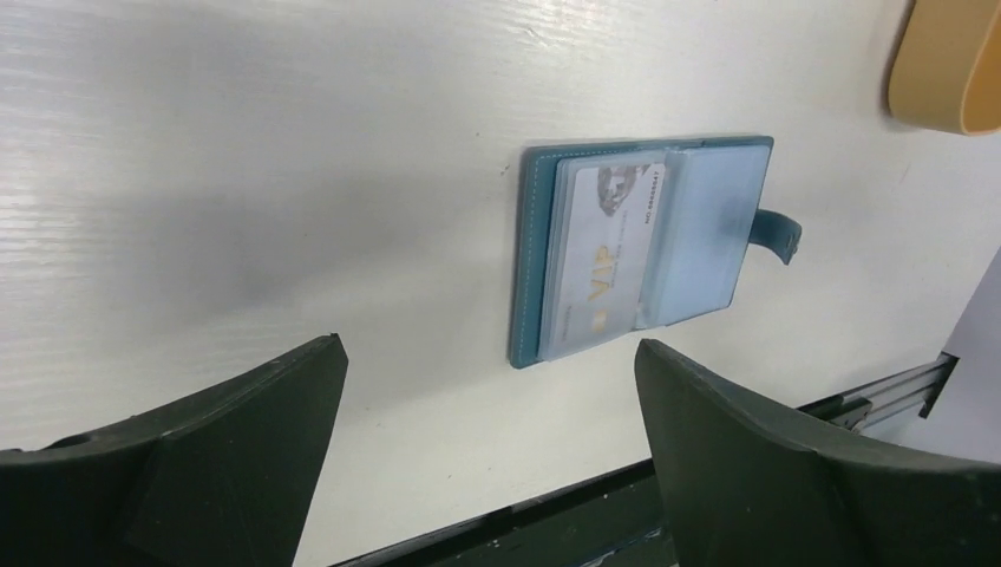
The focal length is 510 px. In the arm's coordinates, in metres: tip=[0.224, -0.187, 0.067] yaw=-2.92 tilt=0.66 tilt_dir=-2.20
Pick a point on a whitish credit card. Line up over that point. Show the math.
Whitish credit card: pixel (604, 253)
Where the gripper would land: (413, 265)
Error right in the picture ≈ 0.087 m
Error up in the picture ≈ -0.009 m, after correcting for the viewing angle (in raw pixels, the point is above the landing spot)
Picture right, in the arm's axes = (cos(yaw), sin(yaw)) = (cos(-2.92), sin(-2.92)) = (-0.976, -0.220)
Picture up, in the arm's axes = (-sin(yaw), cos(yaw)) = (0.220, -0.976)
Move = error right × picture right + error up × picture up = 0.087 × (-0.976, -0.220) + (-0.009) × (0.220, -0.976) = (-0.087, -0.010) m
Target = tip + move = (0.224, -0.187) + (-0.087, -0.010) = (0.137, -0.197) m
Length of the move = √((-0.087)² + (-0.010)²) = 0.088 m
Lined up before the move (within 0.02 m)? 0.088 ≥ 0.02, so no
